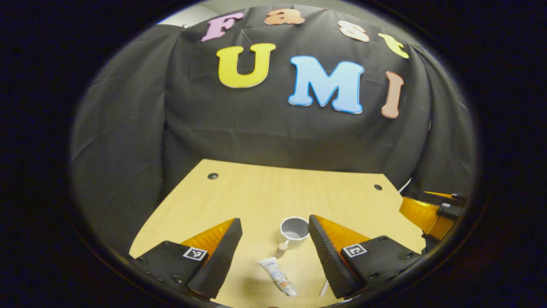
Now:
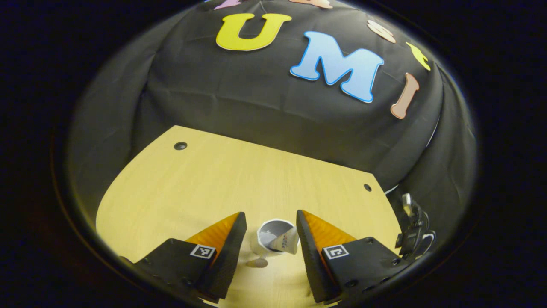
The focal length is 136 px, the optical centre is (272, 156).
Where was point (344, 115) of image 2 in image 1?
[342, 129]
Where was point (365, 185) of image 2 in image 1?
[375, 185]
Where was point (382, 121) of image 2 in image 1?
[377, 124]
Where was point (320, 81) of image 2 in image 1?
[315, 105]
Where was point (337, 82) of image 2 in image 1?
[328, 102]
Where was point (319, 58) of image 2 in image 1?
[309, 83]
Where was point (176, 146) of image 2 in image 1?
[209, 177]
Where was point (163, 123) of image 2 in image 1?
[191, 158]
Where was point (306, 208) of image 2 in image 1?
[319, 214]
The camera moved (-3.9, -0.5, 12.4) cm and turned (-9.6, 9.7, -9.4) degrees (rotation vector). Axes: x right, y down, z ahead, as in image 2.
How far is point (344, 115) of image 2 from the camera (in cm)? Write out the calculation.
Match in image 1: (342, 129)
Lens distortion: too large to triangulate
Depth by eye ≈ 51.4 cm
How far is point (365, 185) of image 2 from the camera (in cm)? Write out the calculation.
Match in image 1: (375, 185)
Lens distortion: too large to triangulate
Depth by eye ≈ 58.8 cm
